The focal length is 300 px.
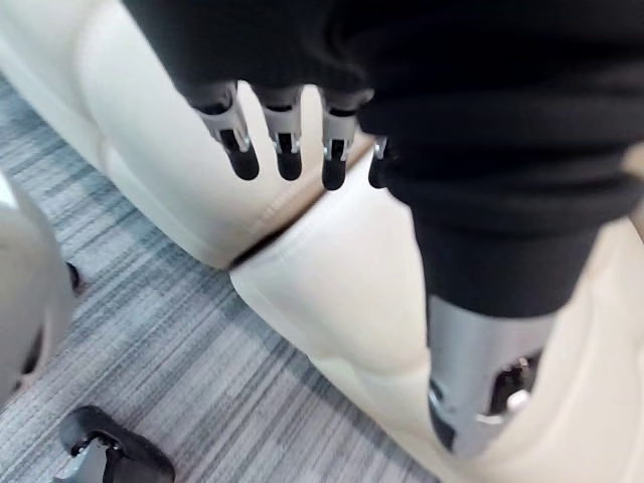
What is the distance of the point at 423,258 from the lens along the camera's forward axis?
70 mm

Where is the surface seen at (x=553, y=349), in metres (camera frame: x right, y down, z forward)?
(0.245, 0.108, 0.331)

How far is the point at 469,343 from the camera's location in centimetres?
6.9

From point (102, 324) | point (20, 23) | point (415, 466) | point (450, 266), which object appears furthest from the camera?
point (415, 466)

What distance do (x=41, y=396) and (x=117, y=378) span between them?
0.100 meters

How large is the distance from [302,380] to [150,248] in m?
0.411

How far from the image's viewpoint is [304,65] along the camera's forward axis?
0.063 m

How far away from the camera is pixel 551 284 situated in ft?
0.184

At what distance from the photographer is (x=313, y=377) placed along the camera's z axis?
66.5cm

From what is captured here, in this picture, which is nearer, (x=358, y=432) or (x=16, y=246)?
(x=16, y=246)

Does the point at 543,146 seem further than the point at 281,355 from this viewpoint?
No

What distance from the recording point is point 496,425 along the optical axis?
78mm

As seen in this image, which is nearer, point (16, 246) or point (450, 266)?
point (450, 266)

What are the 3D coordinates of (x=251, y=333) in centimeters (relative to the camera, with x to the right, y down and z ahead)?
(-16.3, 17.2, 62.8)

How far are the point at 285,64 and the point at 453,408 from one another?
94 mm

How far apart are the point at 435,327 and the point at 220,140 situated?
0.122 metres

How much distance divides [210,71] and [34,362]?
0.884ft

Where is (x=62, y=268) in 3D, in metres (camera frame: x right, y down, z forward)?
(-0.220, 0.015, 0.250)

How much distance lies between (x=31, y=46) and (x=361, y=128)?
1.805 feet

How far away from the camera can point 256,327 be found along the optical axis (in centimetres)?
63.4

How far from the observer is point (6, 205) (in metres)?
0.191

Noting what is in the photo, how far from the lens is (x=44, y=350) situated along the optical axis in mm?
230

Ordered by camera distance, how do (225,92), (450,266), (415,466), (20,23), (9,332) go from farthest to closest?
(415,466) → (20,23) → (9,332) → (225,92) → (450,266)
